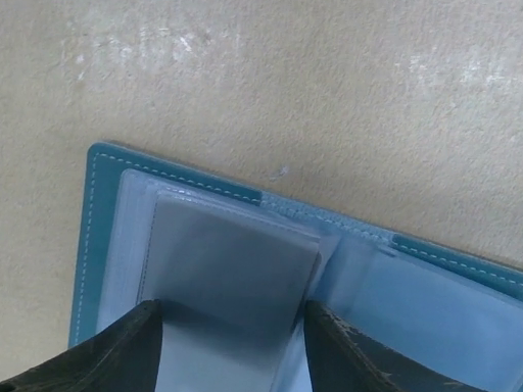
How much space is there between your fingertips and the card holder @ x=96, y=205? The gap is 6cm.
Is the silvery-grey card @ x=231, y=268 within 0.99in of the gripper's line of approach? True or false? True
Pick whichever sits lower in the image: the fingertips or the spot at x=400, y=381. In the image, the spot at x=400, y=381 appears lower than the fingertips.
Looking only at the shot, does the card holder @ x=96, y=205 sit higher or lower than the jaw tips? The card holder @ x=96, y=205 is higher in the shot.
